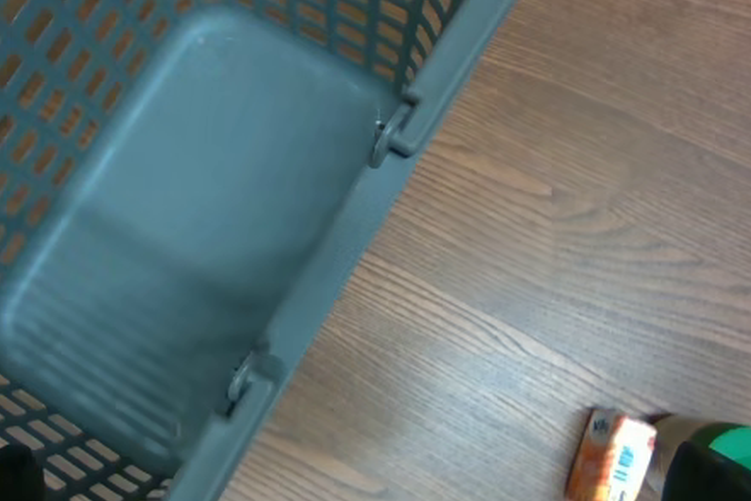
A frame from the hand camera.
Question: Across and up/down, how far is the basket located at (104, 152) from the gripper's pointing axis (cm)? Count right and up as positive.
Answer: [-19.5, -3.5]

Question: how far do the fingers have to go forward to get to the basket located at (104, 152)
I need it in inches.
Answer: 15.5

